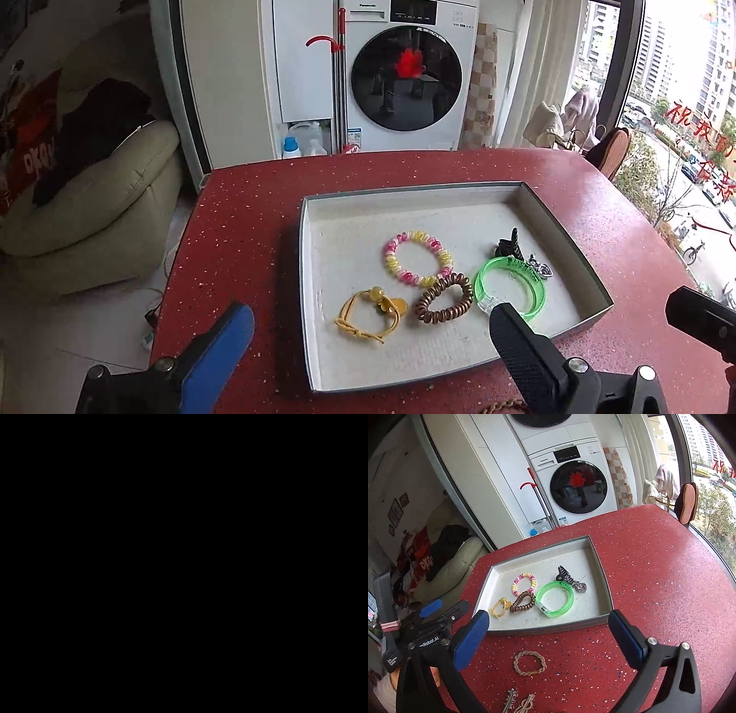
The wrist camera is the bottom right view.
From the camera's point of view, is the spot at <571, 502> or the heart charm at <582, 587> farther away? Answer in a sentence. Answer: Between the heart charm at <582, 587> and the spot at <571, 502>, the greater distance from the camera belongs to the spot at <571, 502>.
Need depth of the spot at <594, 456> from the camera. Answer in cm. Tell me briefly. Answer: The spot at <594, 456> sits 81.2 centimeters from the camera.
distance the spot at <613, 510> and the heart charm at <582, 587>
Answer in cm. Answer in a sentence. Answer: Going straight from the spot at <613, 510> to the heart charm at <582, 587> covers 119.6 centimeters.
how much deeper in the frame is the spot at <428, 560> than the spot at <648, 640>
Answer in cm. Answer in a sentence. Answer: From the camera, the spot at <428, 560> is more distant than the spot at <648, 640> by 136.7 centimeters.
